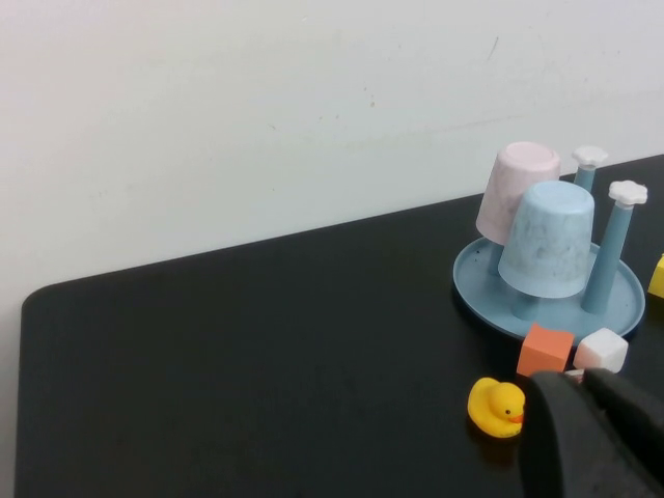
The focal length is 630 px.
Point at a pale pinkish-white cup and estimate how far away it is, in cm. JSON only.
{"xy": [526, 163], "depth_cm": 58.2}
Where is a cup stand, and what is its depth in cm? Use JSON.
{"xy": [485, 293], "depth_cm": 64.6}
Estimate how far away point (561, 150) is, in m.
0.866
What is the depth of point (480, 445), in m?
0.491
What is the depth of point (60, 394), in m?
0.517
